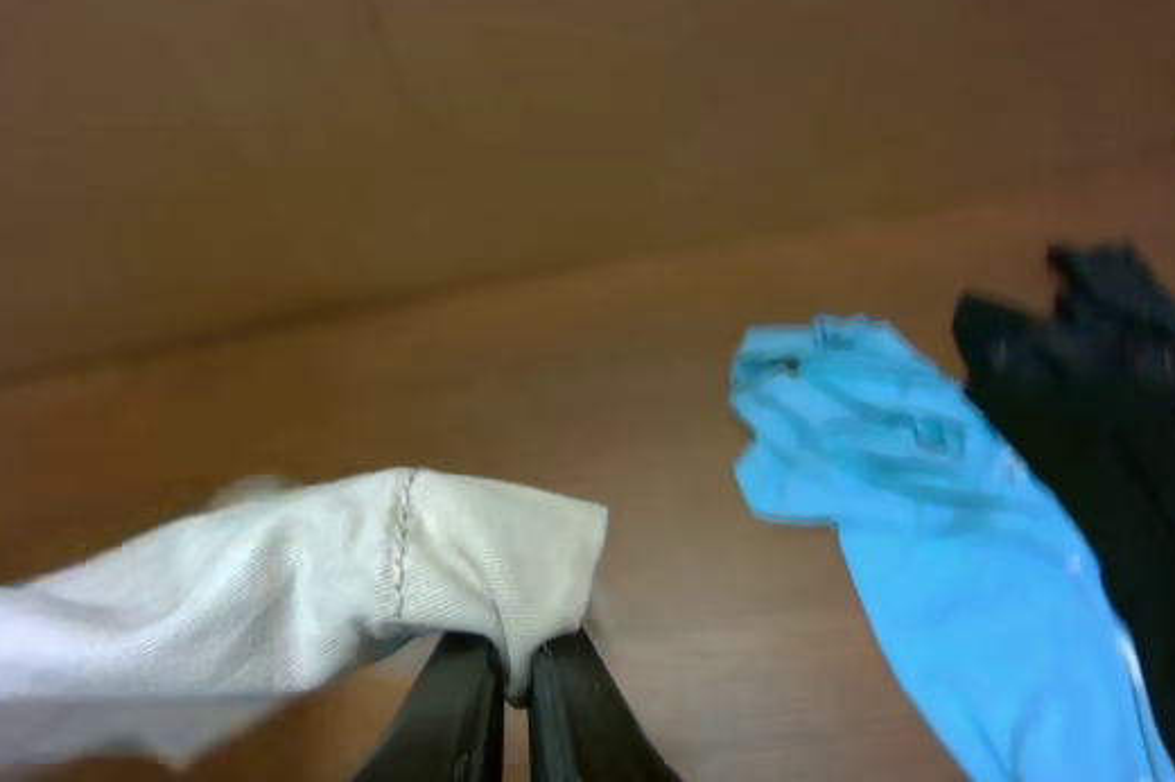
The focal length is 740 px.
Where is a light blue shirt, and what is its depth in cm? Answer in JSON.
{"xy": [877, 457], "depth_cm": 54.5}
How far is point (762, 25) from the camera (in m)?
0.544
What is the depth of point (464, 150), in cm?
62.5
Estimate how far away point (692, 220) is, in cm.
70.5
